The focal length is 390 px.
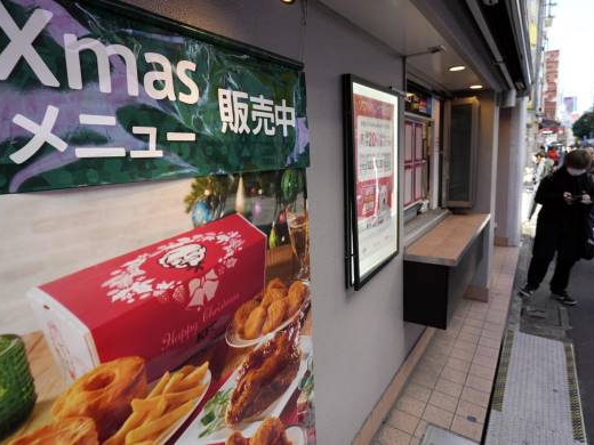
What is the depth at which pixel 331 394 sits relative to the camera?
6.72ft

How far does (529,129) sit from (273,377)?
1596cm

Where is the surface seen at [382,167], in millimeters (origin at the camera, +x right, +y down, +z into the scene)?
(532, -347, 2445)

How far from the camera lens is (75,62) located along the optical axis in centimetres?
85

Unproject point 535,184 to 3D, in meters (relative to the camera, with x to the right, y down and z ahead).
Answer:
(7.88, -1.27, 12.95)

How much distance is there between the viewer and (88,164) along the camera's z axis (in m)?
0.88

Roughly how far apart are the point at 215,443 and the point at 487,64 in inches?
158

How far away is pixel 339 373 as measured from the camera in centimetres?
213

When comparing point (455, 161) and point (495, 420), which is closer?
point (495, 420)

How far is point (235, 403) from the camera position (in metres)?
1.38

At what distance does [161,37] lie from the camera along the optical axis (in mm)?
1035

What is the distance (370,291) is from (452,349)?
5.85 ft

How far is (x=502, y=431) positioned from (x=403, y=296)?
42.5 inches

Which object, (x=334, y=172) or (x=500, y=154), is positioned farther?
(x=500, y=154)

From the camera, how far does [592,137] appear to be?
53.8m

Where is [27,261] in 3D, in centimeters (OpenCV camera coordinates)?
(-55, 8, 80)

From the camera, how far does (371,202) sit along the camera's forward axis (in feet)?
7.66

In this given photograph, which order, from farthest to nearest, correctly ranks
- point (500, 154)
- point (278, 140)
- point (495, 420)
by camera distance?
point (500, 154), point (495, 420), point (278, 140)

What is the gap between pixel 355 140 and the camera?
81.4 inches

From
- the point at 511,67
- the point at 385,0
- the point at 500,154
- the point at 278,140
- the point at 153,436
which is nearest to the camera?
the point at 153,436

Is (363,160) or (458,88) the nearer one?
(363,160)

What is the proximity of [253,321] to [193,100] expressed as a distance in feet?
2.55

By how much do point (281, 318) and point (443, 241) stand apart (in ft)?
7.39
